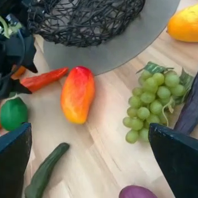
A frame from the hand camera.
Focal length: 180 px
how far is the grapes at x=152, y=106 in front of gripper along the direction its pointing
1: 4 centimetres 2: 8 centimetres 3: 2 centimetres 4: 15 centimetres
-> 4
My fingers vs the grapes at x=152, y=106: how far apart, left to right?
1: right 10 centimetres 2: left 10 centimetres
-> 1
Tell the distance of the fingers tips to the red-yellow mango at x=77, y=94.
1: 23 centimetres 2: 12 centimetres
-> 1
